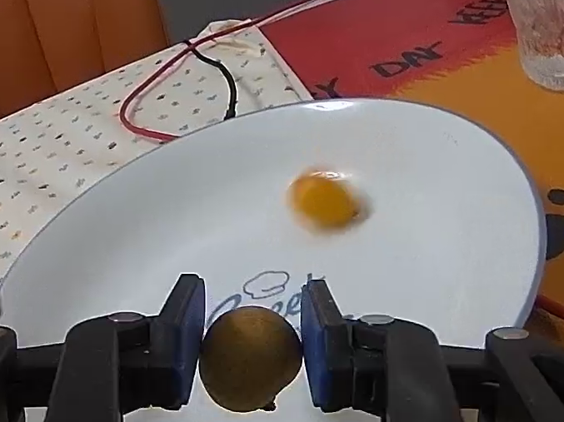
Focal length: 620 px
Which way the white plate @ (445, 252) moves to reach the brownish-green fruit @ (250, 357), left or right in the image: left.
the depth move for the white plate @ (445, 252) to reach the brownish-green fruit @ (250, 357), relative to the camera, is closer
